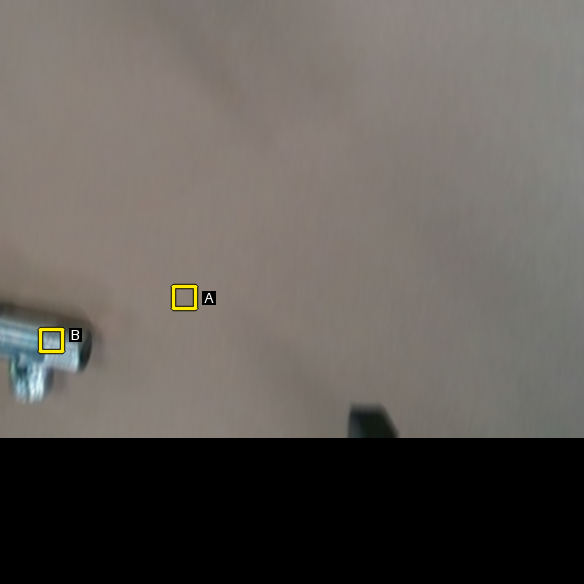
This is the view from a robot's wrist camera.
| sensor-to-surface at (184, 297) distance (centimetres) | 29.7 |
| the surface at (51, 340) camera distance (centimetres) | 29.9 |
